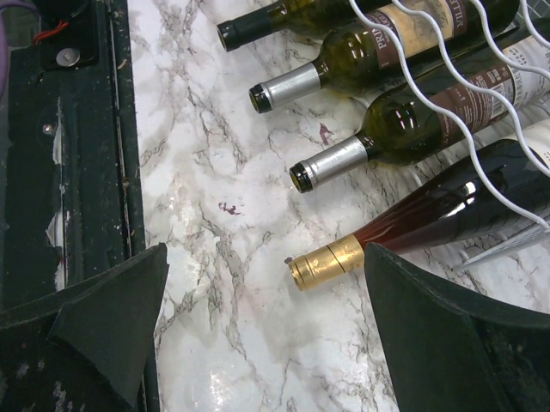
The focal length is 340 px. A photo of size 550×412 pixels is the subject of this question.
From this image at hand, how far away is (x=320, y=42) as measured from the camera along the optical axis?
405mm

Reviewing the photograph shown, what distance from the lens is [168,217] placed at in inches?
13.83

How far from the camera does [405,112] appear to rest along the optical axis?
29.9 centimetres

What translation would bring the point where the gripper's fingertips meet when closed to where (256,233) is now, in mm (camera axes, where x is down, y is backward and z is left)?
(6, -192, 15)

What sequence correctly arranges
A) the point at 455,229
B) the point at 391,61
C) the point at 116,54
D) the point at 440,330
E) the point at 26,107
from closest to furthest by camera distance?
1. the point at 440,330
2. the point at 455,229
3. the point at 391,61
4. the point at 26,107
5. the point at 116,54

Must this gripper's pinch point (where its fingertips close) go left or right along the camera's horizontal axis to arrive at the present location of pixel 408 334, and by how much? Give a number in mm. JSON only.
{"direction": "right", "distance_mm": 44}

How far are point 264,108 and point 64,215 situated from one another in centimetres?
24.1

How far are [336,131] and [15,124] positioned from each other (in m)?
0.378

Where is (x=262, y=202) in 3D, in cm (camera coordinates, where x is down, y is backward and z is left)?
(-0.6, -35.1, 1.6)

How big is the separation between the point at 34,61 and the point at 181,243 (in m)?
0.319

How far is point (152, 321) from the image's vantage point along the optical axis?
0.428ft

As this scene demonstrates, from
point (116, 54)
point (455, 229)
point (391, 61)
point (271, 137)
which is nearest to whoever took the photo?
point (455, 229)

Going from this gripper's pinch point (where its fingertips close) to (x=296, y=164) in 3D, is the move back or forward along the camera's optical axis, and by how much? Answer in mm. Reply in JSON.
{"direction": "forward", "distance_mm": 158}

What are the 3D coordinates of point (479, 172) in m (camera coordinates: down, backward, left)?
(-0.026, -0.240, -0.145)

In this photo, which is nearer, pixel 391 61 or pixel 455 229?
pixel 455 229

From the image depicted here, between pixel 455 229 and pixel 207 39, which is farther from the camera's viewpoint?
pixel 207 39

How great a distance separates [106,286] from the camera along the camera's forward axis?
98 millimetres

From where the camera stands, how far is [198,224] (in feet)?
1.140

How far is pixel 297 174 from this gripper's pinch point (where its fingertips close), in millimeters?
163

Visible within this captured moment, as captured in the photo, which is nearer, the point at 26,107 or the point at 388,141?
the point at 388,141

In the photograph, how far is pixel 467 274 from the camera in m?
0.319

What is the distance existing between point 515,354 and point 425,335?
3.4 centimetres

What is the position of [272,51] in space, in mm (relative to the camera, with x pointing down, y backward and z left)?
(-194, -415, 6)

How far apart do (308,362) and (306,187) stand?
6.19 inches

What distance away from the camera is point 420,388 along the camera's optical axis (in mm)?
90

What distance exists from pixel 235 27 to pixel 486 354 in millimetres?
378

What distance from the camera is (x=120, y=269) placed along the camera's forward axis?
0.374 ft
